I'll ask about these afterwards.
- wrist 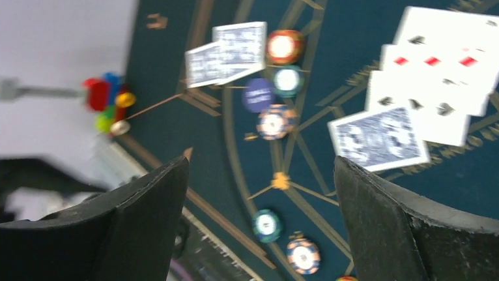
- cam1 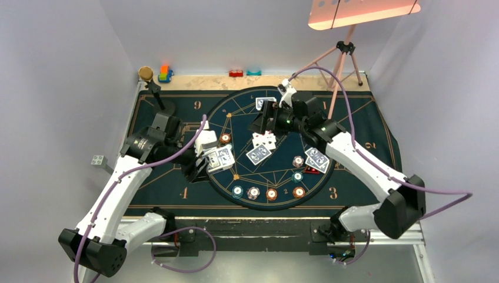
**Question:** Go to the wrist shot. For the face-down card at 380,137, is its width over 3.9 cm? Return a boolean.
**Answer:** true

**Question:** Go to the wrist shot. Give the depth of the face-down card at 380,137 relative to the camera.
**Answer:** 29.8 cm

